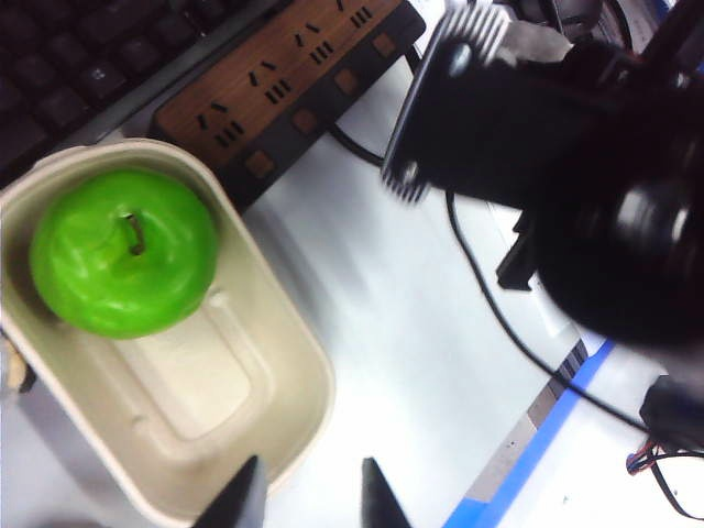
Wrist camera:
camera proximity the spot at <176, 271> vs the spot at <320, 39> ... the spot at <176, 271>
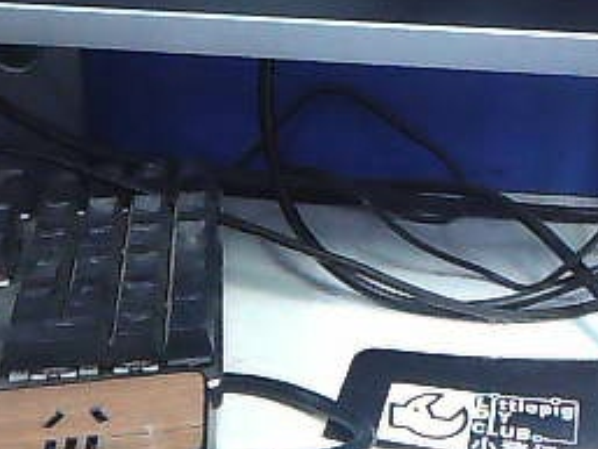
camera proximity the spot at <429, 26> vs the spot at <406, 224> ... the spot at <429, 26>
